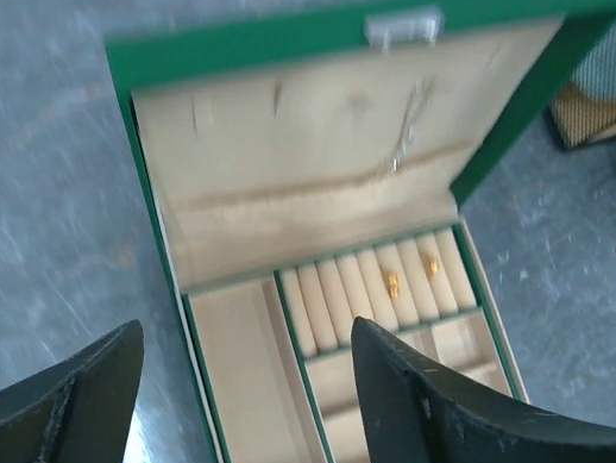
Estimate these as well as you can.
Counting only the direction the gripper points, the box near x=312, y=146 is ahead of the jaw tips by 139 mm.
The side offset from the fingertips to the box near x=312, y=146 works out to 35 mm right.
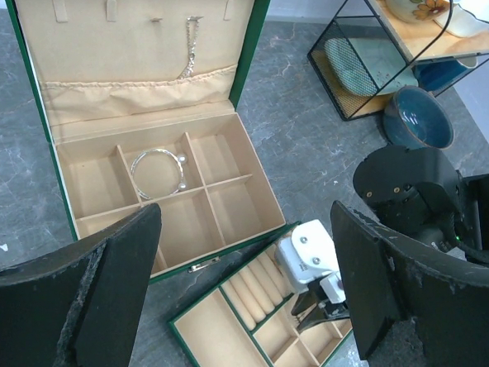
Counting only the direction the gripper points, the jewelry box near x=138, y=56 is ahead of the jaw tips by 218 mm.
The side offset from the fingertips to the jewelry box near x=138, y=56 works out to 110 mm left.
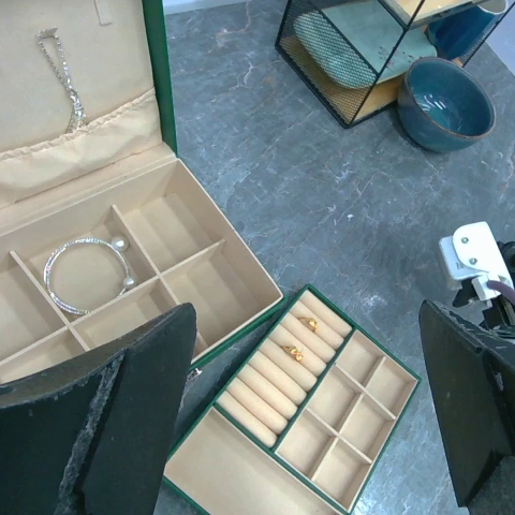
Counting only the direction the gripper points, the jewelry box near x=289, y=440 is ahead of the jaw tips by 34 mm.
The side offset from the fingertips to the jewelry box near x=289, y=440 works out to 18 mm left.
